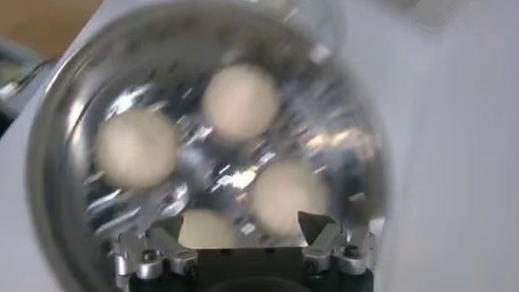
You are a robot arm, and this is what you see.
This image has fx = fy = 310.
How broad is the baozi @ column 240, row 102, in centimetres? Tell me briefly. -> Measured across, the baozi @ column 240, row 102 comes to 7.7 centimetres.
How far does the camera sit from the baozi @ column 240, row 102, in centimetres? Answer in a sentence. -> Measured from the camera, the baozi @ column 240, row 102 is 31.1 centimetres away.
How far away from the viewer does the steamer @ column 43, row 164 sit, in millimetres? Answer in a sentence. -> In camera coordinates, the steamer @ column 43, row 164 has a depth of 228 millimetres.
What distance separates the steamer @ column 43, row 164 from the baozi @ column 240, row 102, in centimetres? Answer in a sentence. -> The estimated distance from the baozi @ column 240, row 102 to the steamer @ column 43, row 164 is 17.9 centimetres.
